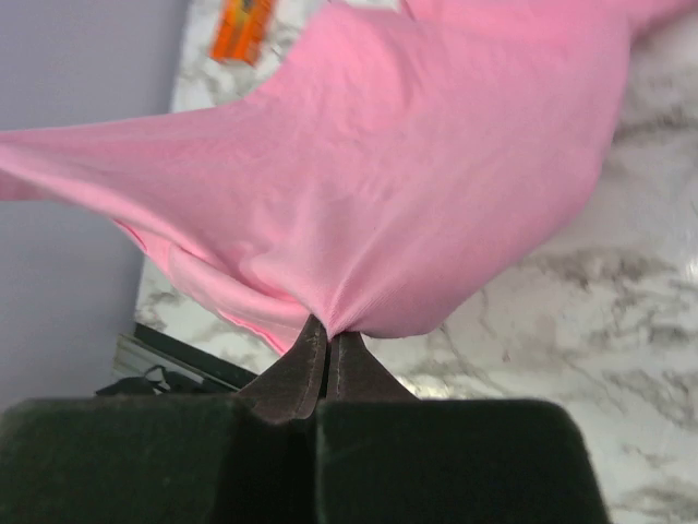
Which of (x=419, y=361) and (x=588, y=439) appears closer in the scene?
(x=588, y=439)

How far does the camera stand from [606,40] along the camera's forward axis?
0.33m

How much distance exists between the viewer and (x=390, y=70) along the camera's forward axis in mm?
382

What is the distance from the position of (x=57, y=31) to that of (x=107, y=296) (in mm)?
458

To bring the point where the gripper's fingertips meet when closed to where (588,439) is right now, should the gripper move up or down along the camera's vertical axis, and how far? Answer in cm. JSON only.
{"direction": "down", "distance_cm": 12.7}

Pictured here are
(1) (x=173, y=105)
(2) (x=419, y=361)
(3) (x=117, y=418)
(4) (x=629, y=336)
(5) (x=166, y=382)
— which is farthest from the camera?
(1) (x=173, y=105)

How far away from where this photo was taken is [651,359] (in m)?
0.34

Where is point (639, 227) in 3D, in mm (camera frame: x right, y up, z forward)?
(238, 30, 350)

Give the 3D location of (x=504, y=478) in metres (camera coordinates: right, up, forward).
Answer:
(0.011, -0.015, 0.030)

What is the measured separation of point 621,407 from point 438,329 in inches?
6.68

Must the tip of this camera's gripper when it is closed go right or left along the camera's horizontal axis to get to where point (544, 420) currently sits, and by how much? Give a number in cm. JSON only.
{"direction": "right", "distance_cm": 2.1}

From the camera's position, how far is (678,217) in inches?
13.19

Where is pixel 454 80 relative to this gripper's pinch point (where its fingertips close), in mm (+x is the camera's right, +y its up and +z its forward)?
(93, 176, 214)

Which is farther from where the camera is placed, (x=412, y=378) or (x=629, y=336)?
(x=412, y=378)

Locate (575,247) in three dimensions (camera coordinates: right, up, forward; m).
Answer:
(0.197, 0.015, 0.376)

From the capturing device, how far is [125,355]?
2.680ft

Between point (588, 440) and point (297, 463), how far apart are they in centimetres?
38.5

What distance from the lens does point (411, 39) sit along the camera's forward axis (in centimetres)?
38.7

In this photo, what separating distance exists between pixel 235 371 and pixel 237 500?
2.055 ft

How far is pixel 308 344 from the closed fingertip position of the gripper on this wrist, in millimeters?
40

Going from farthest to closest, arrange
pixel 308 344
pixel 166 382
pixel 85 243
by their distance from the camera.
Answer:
pixel 85 243 → pixel 166 382 → pixel 308 344

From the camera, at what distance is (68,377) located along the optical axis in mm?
772

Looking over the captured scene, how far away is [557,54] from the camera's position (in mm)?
336

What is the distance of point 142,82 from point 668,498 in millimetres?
959

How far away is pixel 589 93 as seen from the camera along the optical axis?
0.32 meters

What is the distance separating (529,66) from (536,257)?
0.537 ft

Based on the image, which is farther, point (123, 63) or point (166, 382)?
point (123, 63)
